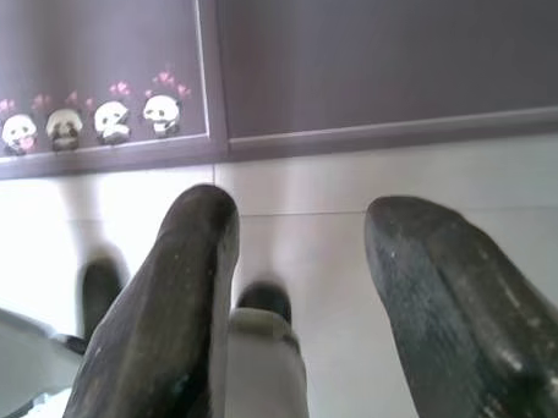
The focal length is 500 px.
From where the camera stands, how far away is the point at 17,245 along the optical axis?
629 millimetres

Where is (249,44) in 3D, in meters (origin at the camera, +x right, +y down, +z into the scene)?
(-0.038, -0.204, 0.598)

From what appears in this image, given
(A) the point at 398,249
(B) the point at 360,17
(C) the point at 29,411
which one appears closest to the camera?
(A) the point at 398,249

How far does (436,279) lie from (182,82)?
57.7cm

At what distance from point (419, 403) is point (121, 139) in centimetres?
59.0

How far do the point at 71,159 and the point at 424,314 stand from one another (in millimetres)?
622

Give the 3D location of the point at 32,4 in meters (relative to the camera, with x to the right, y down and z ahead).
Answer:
(-0.327, -0.272, 0.611)

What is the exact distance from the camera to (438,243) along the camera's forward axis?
2.94 inches

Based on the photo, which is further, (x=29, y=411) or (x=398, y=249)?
(x=29, y=411)

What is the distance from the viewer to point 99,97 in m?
0.611

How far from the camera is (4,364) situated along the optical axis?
35.3cm

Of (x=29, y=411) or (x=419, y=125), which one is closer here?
(x=29, y=411)

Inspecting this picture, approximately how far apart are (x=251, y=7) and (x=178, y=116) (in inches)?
6.36

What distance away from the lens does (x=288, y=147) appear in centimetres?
60.8

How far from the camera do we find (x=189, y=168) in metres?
0.613

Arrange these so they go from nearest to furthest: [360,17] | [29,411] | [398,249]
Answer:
[398,249]
[29,411]
[360,17]

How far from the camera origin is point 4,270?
24.87 inches

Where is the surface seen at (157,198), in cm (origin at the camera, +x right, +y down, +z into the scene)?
(-15.6, -1.5, 61.7)

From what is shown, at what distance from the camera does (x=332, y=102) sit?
60.2 centimetres

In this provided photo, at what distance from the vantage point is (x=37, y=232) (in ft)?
2.059

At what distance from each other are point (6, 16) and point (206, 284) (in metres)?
0.707

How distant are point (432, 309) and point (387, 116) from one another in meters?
0.554

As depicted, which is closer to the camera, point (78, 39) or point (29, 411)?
point (29, 411)
